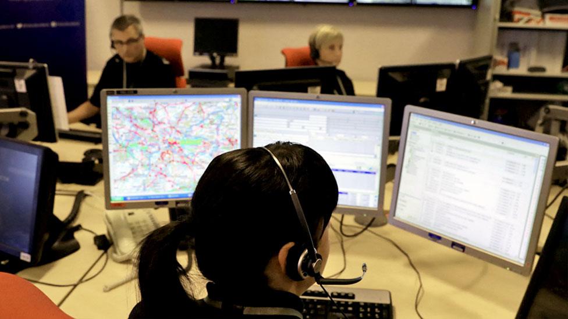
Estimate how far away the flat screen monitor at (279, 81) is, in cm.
211.3
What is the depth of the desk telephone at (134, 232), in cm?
169.5
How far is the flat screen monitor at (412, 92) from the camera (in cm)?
219.9
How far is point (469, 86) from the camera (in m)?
2.396
